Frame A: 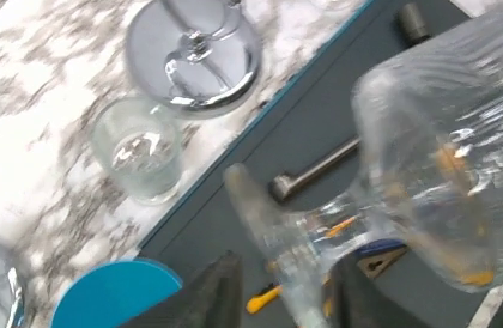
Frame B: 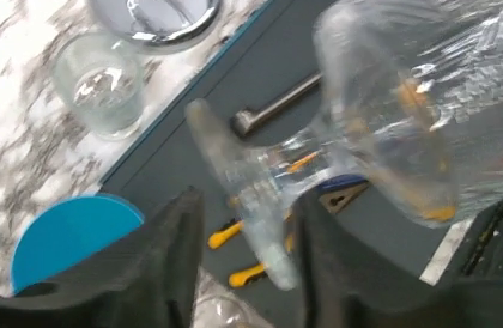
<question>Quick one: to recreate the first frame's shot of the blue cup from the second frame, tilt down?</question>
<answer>no</answer>
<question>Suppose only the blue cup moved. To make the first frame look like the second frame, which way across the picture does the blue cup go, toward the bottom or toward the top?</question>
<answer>toward the top</answer>
